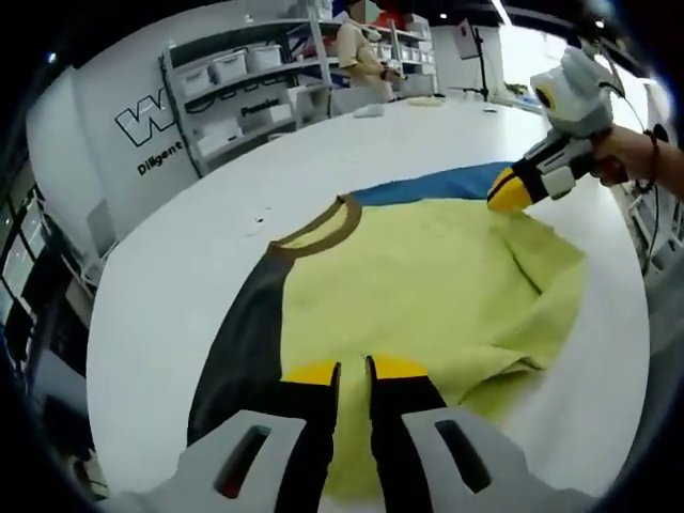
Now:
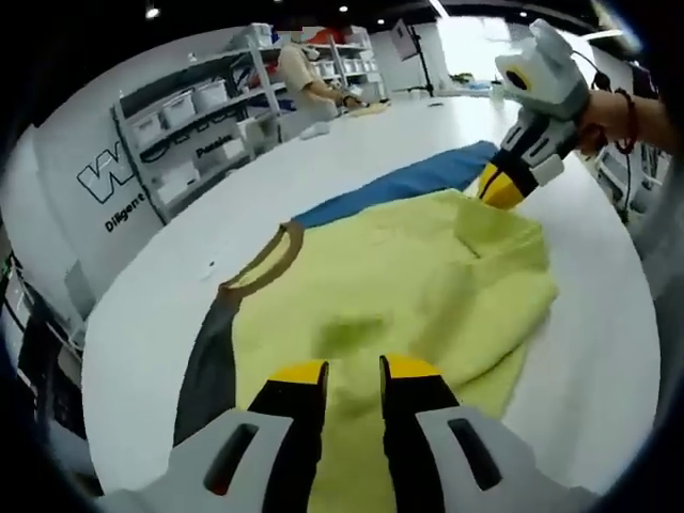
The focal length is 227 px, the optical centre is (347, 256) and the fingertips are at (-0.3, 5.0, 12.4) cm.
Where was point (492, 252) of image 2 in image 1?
[532, 264]
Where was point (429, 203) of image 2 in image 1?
[483, 208]
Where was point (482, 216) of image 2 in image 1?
[529, 229]
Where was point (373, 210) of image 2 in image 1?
[430, 202]
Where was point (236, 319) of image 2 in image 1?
[288, 277]
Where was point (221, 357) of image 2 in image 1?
[270, 313]
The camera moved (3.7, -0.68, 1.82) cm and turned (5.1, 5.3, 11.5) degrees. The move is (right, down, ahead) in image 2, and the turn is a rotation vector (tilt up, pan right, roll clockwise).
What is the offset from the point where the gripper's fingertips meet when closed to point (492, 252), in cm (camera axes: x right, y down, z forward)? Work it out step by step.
In image 1: (532, 264)
Lens distortion: too large to triangulate
Depth ≈ 17.9 cm
Right of the camera ≈ 13.3 cm
Down from the camera ≈ -0.4 cm
Offset = (right, down, depth) - fingertips = (13.3, -0.4, 17.9) - (-0.3, 5.0, 12.4) = (13.6, -5.4, 5.5) cm
Is that point where the fingertips would close? no
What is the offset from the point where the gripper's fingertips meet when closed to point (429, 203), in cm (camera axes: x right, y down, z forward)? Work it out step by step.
In image 1: (483, 208)
Lens distortion: too large to triangulate
Depth ≈ 26.9 cm
Right of the camera ≈ 10.3 cm
Down from the camera ≈ -6.7 cm
Offset = (right, down, depth) - fingertips = (10.3, -6.7, 26.9) - (-0.3, 5.0, 12.4) = (10.6, -11.7, 14.5) cm
Is that point where the fingertips would close? no
